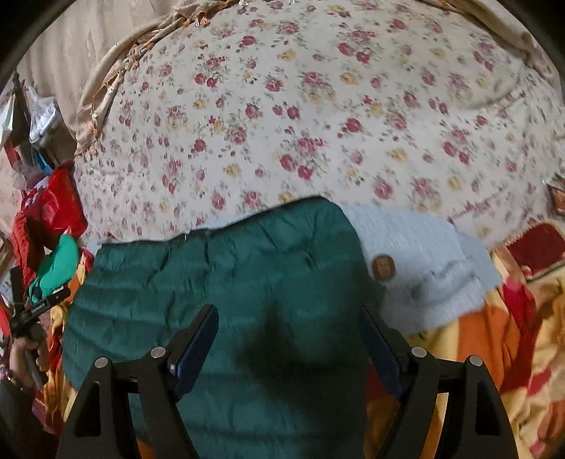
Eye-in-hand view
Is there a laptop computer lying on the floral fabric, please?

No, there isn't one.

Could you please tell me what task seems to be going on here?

The gripper seems to be handling or sorting clothes and fabric laid out on a patterned cover.

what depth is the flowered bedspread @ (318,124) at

11.4in

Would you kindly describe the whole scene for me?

A dark green, quilted-looking padded item lies in the middle, partly over a pale blue-grey fabric item, with black gripper fingers in the foreground. Behind them is a cream fabric with a pink and red floral print, and a colourful patterned cloth in orange, red and yellow lies underneath. At the left edge there are red and bright green items and part of a hand near another dark device.

